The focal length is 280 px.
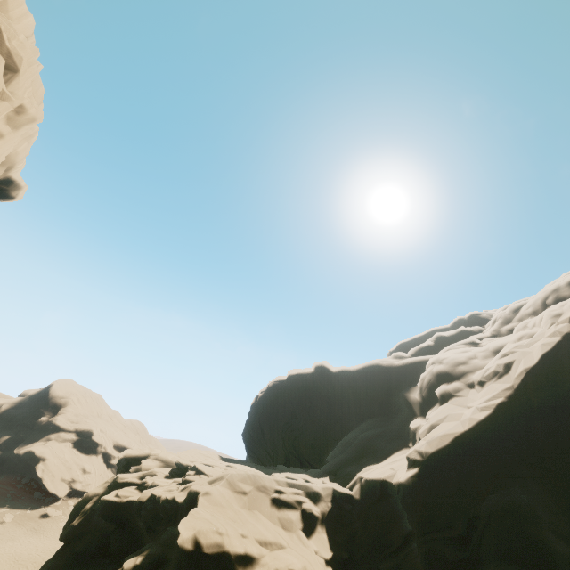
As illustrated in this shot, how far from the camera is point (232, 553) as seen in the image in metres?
10.2

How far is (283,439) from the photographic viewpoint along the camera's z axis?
1336 inches

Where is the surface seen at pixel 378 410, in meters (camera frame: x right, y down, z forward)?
(9.61, 12.92, 29.42)

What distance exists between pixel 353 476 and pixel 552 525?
10.4 metres

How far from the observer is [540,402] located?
15977 millimetres

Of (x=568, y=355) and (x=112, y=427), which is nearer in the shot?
(x=568, y=355)

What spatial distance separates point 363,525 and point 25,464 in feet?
235

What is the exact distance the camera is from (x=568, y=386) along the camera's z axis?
53.3 ft

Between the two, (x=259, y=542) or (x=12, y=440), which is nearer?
(x=259, y=542)

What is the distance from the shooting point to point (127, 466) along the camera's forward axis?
24.8 m

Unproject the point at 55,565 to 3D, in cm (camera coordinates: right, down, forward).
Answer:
(-1347, 1650, 1673)

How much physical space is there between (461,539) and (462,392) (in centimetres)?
1020

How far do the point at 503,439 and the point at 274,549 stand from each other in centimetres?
1272

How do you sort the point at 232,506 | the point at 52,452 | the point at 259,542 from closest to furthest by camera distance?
the point at 259,542 < the point at 232,506 < the point at 52,452

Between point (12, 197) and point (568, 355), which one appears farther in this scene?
point (12, 197)

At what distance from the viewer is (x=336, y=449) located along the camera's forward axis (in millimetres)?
24812

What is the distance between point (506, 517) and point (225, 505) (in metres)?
11.7

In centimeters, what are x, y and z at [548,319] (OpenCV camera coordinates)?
(1957, 255, 2119)

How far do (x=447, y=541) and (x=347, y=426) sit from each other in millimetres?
21136

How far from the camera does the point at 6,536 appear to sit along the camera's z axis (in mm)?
41344

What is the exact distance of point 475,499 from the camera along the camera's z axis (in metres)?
13.2

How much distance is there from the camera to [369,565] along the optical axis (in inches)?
551

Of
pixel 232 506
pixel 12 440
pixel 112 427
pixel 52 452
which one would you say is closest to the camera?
pixel 232 506
